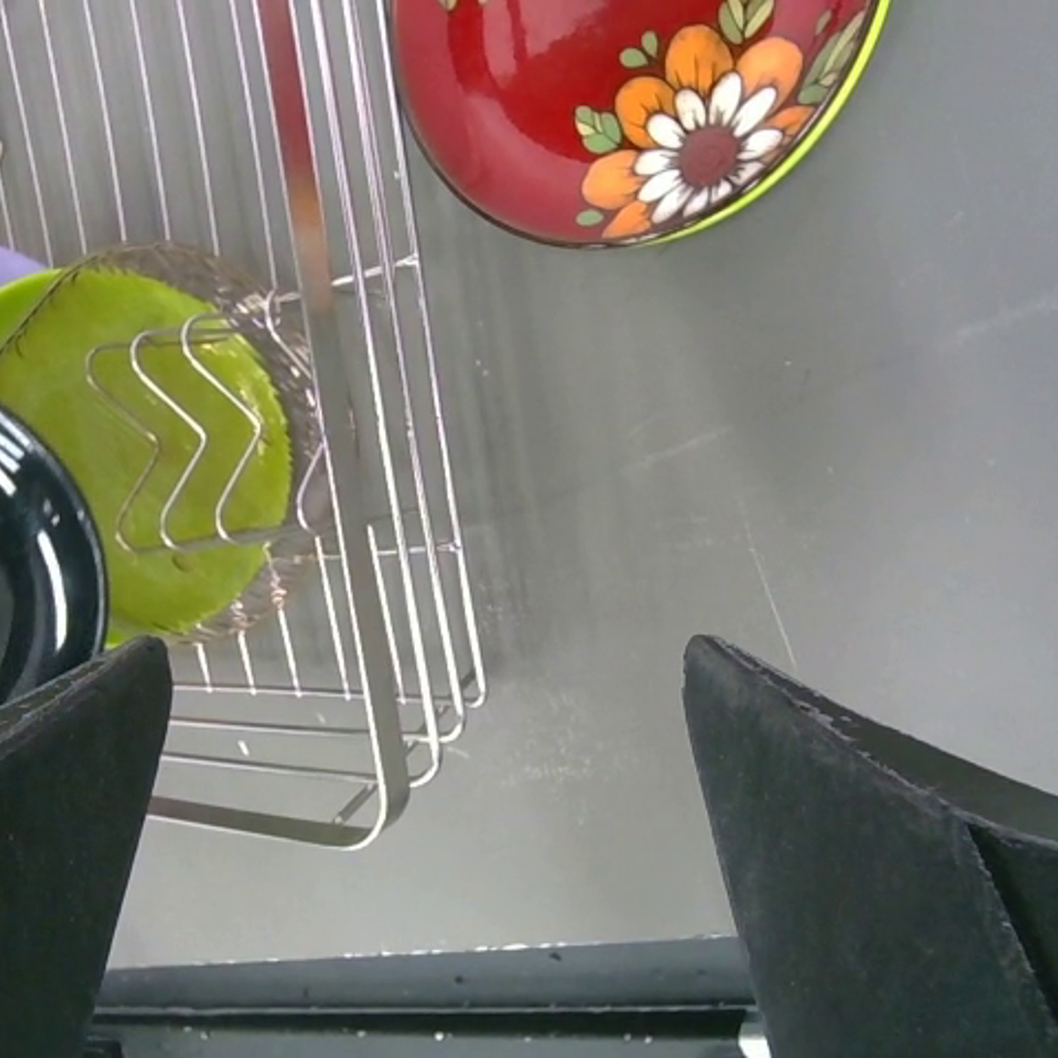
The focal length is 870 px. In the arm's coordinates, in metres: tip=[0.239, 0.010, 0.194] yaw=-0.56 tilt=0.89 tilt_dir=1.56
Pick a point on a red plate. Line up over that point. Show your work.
Red plate: pixel (591, 122)
Spot straight below the gripper: (718, 529)
Gap right in the picture ≈ -0.042 m
Gap up in the picture ≈ 0.137 m
Picture right, in the arm's axes = (cos(yaw), sin(yaw)) = (cos(-0.56), sin(-0.56)) = (0.847, -0.531)
Picture up, in the arm's axes = (-sin(yaw), cos(yaw)) = (0.531, 0.847)
Move = gap right * picture right + gap up * picture up = -0.042 * (0.847, -0.531) + 0.137 * (0.531, 0.847) = (0.037, 0.138) m
Target = tip + move = (0.239, 0.010) + (0.037, 0.138) = (0.276, 0.148) m
Length of the move = sqrt(0.037^2 + 0.138^2) = 0.143 m
Lined up to begin with (within 0.02 m)? 0.143 >= 0.02, so no
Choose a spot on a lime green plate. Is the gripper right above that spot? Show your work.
Lime green plate: pixel (166, 594)
Spot straight below the gripper: (718, 529)
Gap right in the picture ≈ -0.201 m
Gap up in the picture ≈ -0.034 m
Picture right, in the arm's axes = (cos(yaw), sin(yaw)) = (cos(-0.56), sin(-0.56)) = (0.847, -0.531)
Picture up, in the arm's axes = (-sin(yaw), cos(yaw)) = (0.531, 0.847)
Move = gap right * picture right + gap up * picture up = -0.201 * (0.847, -0.531) + (-0.034) * (0.531, 0.847) = (-0.188, 0.078) m
Target = tip + move = (0.239, 0.010) + (-0.188, 0.078) = (0.051, 0.088) m
Length of the move = sqrt((-0.188)^2 + 0.078^2) = 0.204 m
Lined up (within 0.02 m)? 0.204 >= 0.02, so no
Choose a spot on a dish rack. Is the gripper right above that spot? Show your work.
Dish rack: pixel (131, 115)
Spot straight below the gripper: (718, 529)
Gap right in the picture ≈ -0.291 m
Gap up in the picture ≈ 0.184 m
Picture right, in the arm's axes = (cos(yaw), sin(yaw)) = (cos(-0.56), sin(-0.56)) = (0.847, -0.531)
Picture up, in the arm's axes = (-sin(yaw), cos(yaw)) = (0.531, 0.847)
Move = gap right * picture right + gap up * picture up = -0.291 * (0.847, -0.531) + 0.184 * (0.531, 0.847) = (-0.149, 0.310) m
Target = tip + move = (0.239, 0.010) + (-0.149, 0.310) = (0.090, 0.320) m
Length of the move = sqrt((-0.149)^2 + 0.310^2) = 0.344 m
Lined up (within 0.02 m)? 0.344 >= 0.02, so no
